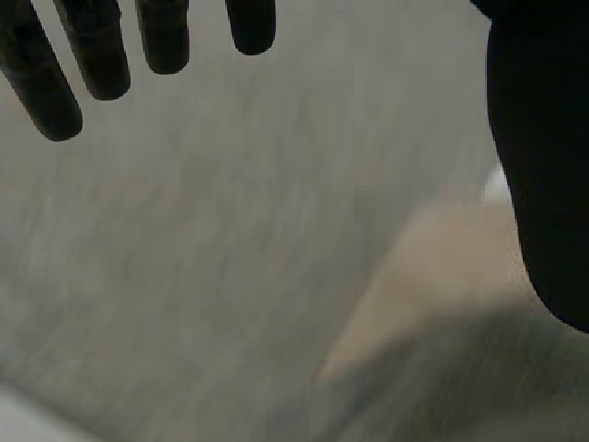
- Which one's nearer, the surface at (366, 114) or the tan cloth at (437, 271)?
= tan cloth at (437, 271)
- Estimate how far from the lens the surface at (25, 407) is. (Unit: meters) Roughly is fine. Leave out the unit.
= 0.52
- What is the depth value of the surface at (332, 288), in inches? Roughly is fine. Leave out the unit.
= 22
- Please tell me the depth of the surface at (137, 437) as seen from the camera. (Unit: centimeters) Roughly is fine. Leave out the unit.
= 55
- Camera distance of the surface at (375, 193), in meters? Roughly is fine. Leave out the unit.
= 0.57
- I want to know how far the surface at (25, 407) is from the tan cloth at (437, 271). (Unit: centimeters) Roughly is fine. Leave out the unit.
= 43
